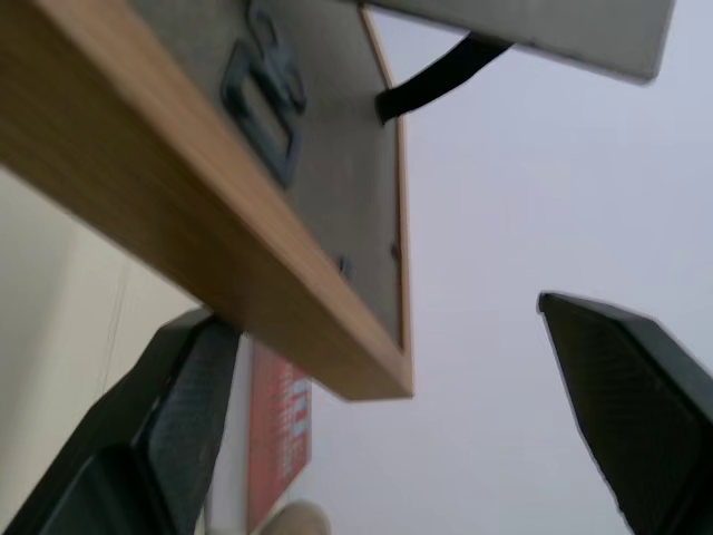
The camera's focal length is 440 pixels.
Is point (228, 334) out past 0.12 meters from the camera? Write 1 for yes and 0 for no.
0
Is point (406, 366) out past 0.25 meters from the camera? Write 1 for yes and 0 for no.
0
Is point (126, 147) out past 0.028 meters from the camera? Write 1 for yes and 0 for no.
1
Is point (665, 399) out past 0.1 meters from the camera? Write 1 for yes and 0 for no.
0
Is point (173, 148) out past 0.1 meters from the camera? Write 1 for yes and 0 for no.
0
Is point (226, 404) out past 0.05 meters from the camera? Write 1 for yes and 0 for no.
1
